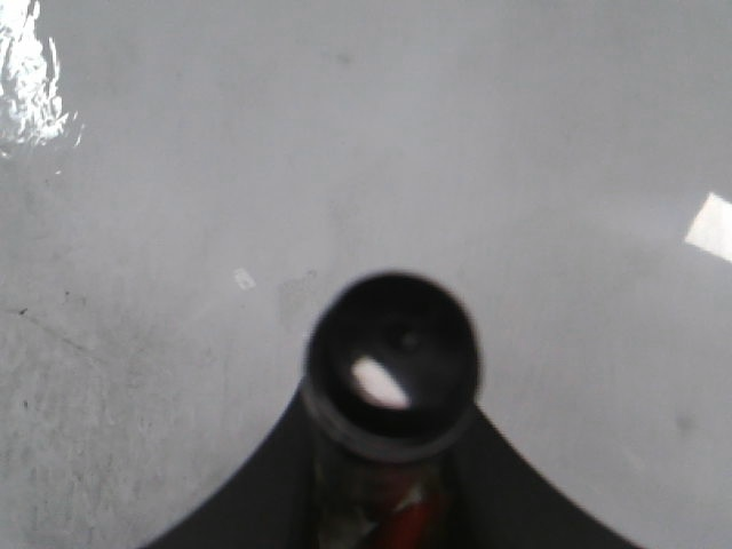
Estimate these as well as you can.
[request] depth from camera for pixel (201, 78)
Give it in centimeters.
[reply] Estimated at 24.0 cm.
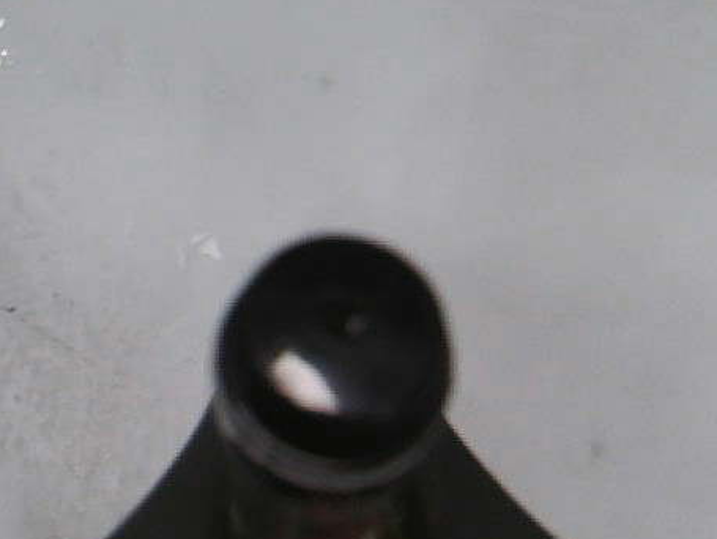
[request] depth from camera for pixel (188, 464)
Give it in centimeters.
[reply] Estimated at 9.1 cm.
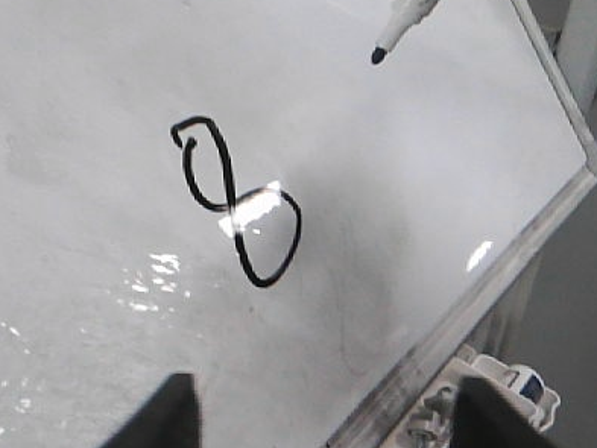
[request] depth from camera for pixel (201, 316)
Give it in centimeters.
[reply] Estimated at 30.4 cm.
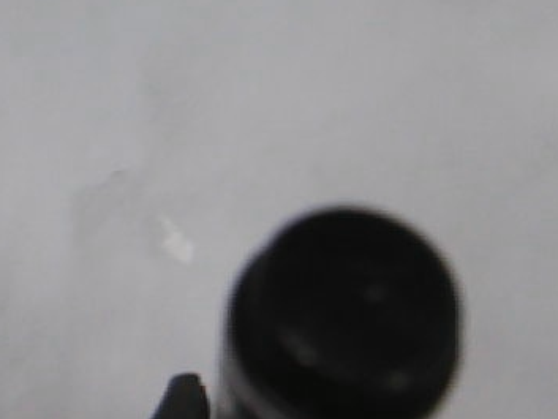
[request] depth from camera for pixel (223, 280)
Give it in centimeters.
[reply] Estimated at 18.1 cm.
